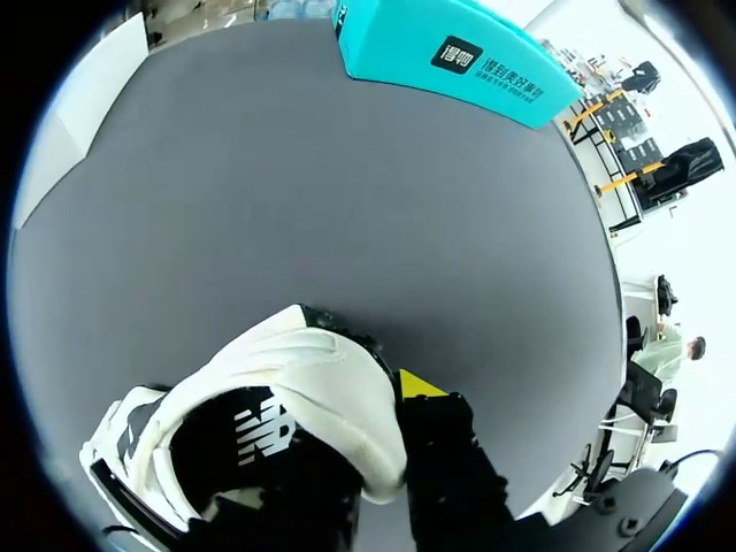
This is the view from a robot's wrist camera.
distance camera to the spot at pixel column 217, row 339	145 mm.
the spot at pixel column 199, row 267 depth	148 mm.
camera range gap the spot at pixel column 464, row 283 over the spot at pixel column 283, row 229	48 mm.
